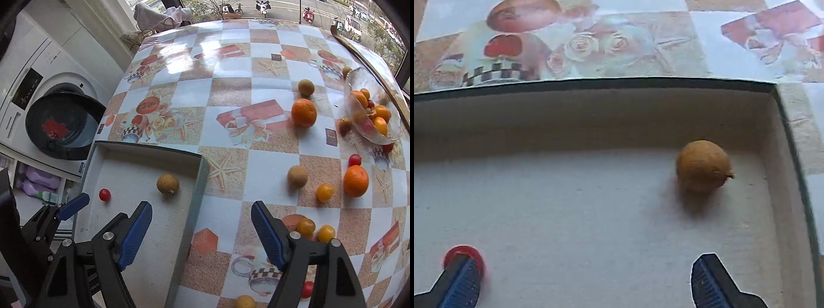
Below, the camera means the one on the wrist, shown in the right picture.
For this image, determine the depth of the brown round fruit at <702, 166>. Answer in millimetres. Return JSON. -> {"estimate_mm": 164}
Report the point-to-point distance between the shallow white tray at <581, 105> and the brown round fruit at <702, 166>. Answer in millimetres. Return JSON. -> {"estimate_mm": 67}
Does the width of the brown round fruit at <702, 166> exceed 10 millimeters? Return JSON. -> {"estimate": true}
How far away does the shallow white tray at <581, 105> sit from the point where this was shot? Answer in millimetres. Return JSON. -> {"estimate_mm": 184}
